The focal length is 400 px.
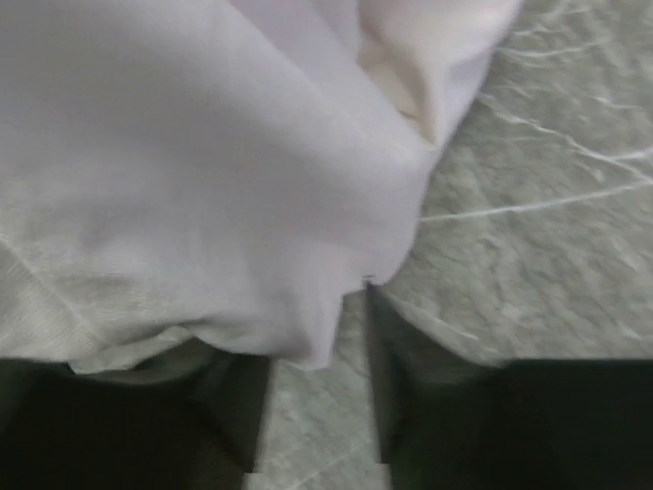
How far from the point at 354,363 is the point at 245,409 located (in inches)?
7.50

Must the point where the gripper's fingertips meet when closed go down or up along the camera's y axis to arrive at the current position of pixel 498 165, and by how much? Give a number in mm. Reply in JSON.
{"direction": "up", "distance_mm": 70}

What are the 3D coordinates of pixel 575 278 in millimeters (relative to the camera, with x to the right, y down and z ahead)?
(161, 23, 264)

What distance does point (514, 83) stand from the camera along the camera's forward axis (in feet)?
0.868

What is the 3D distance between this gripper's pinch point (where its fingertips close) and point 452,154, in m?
0.165

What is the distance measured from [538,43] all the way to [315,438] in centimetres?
30.7

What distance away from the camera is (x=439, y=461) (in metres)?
0.053

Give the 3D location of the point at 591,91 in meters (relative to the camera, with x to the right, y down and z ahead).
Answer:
(0.170, -0.100, 0.262)

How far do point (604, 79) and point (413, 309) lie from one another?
0.197 m

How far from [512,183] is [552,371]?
259 millimetres

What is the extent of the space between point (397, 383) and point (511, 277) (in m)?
0.227

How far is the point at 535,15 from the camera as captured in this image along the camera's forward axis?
10.35 inches

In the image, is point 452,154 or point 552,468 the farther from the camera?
point 452,154

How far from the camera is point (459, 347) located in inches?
10.63

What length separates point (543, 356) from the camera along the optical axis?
267 mm

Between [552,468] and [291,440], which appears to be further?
[291,440]

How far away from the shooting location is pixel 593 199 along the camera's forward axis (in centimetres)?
26.3

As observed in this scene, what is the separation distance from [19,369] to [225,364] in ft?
0.157

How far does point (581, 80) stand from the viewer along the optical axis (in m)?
0.262

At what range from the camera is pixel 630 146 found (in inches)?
10.26

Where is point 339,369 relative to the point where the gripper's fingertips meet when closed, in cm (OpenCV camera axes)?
(0.9, 6.8, 12.6)

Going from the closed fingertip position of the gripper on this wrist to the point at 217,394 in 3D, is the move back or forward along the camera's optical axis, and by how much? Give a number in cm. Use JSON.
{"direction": "back", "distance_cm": 7.7}

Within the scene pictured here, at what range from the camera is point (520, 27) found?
26.3 cm

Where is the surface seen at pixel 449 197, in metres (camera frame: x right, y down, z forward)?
(0.077, -0.030, 0.269)

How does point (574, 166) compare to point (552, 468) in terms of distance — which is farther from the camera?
point (574, 166)
